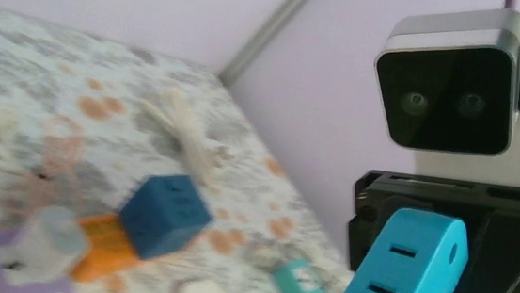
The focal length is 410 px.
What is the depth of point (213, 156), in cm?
61.9
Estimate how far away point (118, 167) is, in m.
0.493
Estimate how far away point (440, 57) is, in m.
0.125
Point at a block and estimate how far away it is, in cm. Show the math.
Position in the image: (163, 215)
Opposite edges: (126, 235), (198, 194)
Span in pixels = sqrt((198 - 126)^2 + (235 - 194)^2) = 83 px
Physical span: about 7.8 cm
Depth = focal length * physical span / span in pixels = 410 * 7.8 / 83 = 38.5 cm
